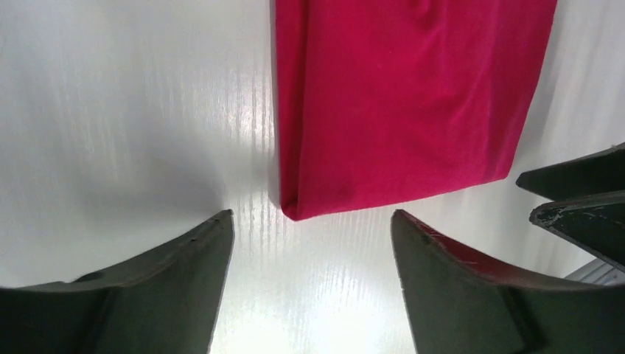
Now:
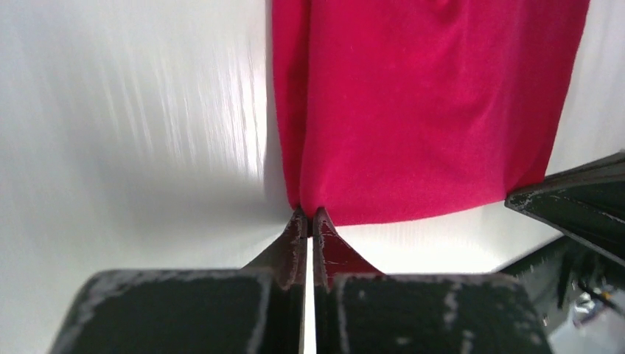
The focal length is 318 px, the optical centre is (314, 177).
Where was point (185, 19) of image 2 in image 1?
[244, 222]
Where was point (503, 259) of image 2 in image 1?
hidden
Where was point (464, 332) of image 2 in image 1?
on the gripper
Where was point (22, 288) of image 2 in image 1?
out of view
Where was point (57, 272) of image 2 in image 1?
out of view
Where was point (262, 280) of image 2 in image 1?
on the gripper
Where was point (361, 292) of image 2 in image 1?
on the gripper
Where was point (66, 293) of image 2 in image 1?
out of view
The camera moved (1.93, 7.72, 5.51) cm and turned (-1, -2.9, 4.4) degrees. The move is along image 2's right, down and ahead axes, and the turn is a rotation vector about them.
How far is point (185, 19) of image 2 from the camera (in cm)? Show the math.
In image 1: (244, 222)
Lens distortion: small
Without the rotation = (244, 222) rotated by (1, 2.9, -4.4) degrees = (264, 221)
Disparity in y = 221 - 19 = 202 px
Pixels from centre = 221 - 177 = 44 px
Depth = (focal length × move down - pixels from centre × move ahead) / disparity = (318 × 7.72 - 44 × 5.51) / 202 = (2454.96 - 242.44) / 202 = 2212.52 / 202 = 11.0 cm
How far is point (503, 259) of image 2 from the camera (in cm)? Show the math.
In image 1: hidden, so can't triangulate
Depth ≈ 27.6 cm
